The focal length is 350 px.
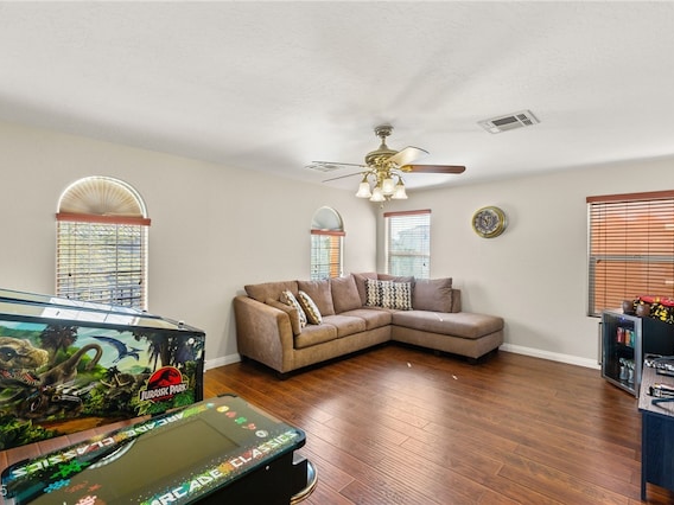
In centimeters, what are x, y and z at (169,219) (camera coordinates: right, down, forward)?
(-179, -35, 362)

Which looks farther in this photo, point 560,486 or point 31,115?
point 31,115

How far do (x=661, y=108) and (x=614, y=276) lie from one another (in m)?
2.33

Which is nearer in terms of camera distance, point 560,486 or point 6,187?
point 560,486

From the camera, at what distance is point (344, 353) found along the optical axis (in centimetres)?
431

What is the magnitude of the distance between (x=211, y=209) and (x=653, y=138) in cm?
430

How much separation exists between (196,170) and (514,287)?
4.33m

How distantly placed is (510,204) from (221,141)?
3824mm

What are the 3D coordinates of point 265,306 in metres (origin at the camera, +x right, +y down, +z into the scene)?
(-0.82, 0.61, 3.91)

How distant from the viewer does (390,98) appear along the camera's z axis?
91.4 inches

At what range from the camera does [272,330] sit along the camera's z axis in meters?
3.68

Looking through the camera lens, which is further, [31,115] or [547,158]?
[547,158]

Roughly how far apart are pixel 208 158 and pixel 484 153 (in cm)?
292

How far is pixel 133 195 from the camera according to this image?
11.3 feet

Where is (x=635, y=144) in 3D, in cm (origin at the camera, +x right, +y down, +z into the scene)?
(272, -99, 332)

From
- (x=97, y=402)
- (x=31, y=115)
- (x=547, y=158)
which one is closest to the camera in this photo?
(x=97, y=402)

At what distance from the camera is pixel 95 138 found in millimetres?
3087

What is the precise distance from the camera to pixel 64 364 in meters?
1.14

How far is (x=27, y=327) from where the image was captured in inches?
42.3

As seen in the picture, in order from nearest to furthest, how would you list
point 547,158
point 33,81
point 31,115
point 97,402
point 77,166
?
point 97,402, point 33,81, point 31,115, point 77,166, point 547,158

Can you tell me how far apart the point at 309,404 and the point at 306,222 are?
2.70m

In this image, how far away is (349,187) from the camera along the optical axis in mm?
5575

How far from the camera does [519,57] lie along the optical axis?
1.86 metres
